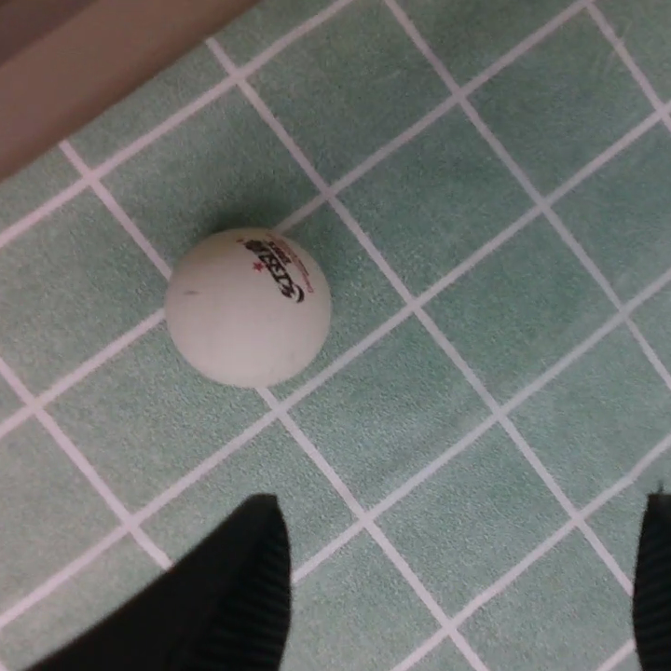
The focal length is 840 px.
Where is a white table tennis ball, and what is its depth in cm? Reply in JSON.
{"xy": [247, 306], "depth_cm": 19.2}
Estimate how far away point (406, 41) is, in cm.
24.0
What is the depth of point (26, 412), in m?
0.219
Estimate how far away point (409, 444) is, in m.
0.235
